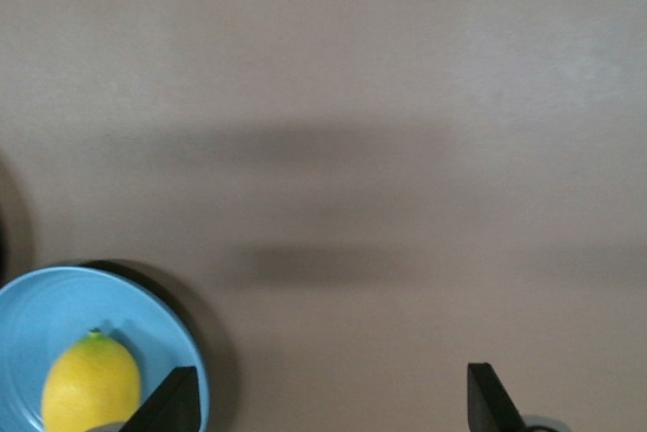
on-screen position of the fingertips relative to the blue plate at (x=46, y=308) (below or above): below
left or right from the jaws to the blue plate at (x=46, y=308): left
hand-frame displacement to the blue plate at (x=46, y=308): left: 25.0 cm, down: 5.1 cm and forward: 20.7 cm
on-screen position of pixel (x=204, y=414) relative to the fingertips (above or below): below
